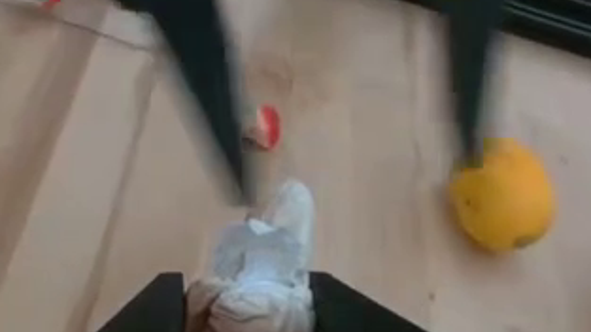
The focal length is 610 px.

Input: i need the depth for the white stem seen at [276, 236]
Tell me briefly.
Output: Approximately 10.4 cm.
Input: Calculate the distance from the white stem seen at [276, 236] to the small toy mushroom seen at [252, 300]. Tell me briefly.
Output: Straight line: 1.6 cm.
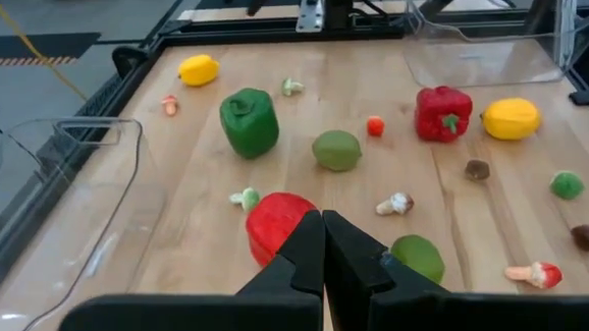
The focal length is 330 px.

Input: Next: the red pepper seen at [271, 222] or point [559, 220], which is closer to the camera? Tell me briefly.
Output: That would be the red pepper seen at [271, 222].
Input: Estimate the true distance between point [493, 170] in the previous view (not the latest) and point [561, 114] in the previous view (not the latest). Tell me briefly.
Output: It's about 19.0 cm.
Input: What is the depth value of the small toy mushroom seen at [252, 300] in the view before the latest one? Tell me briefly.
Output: About 9.0 cm from the camera.
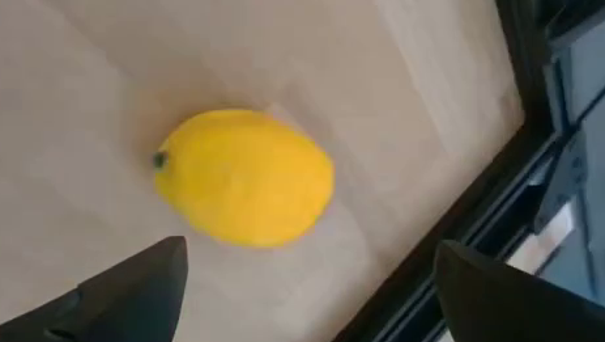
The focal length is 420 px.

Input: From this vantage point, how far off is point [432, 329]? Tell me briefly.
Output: About 29.4 cm.
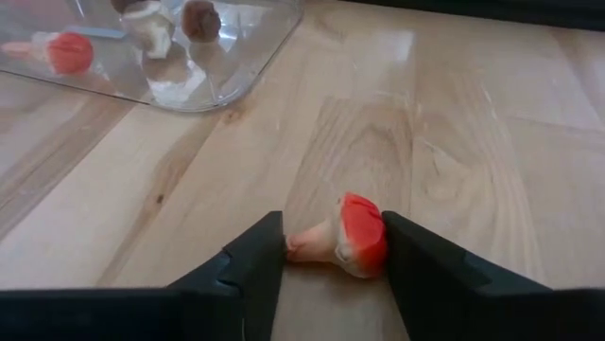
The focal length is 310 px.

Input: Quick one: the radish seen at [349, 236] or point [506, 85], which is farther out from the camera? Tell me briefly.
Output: I'd go with point [506, 85].
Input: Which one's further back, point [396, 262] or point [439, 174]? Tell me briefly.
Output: Point [439, 174] is the more distant one.
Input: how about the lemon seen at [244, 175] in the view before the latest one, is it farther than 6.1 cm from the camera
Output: yes
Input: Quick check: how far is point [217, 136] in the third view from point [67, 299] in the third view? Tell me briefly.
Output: Roughly 8.0 cm.
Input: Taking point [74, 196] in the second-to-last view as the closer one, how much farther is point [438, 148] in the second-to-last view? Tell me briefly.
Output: It's 10.9 cm deeper.
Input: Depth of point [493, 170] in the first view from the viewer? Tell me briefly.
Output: 39.7 cm.
